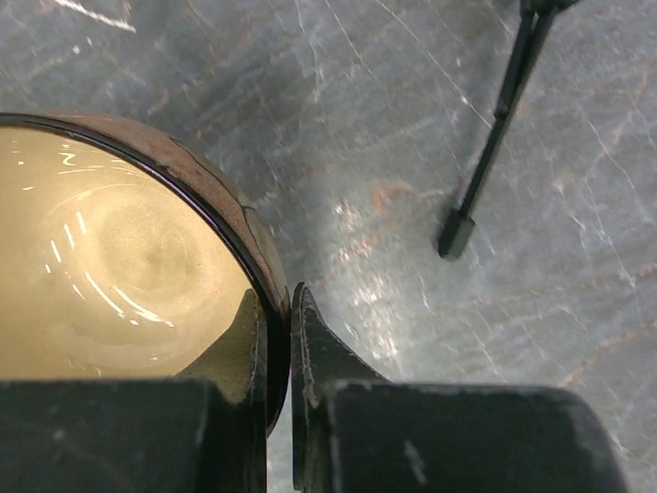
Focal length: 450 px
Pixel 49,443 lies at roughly 29 millimeters from the camera.
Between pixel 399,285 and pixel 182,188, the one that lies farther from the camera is pixel 399,285.
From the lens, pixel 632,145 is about 213 millimeters away.
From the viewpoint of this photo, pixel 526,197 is 213 millimeters away.
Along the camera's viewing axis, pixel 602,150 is 212 millimeters out.
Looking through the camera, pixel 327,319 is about 216 millimeters away.
